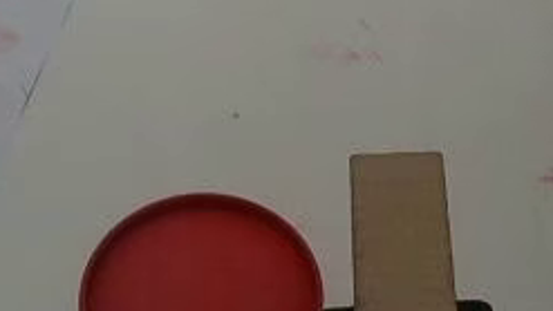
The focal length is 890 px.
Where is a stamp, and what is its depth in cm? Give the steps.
Location: (404, 285)
Opposite edges: (353, 296), (456, 288)
Size in the image = √((456 − 353)² + (296 − 288)²) = 103 px
Actual size ≈ 1.9 cm
Distance = focal length × actual size / size in the image = 890 × 1.9 / 103 = 16.4 cm
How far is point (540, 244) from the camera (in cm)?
28.3
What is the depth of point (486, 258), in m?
0.276
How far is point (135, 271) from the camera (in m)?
0.250
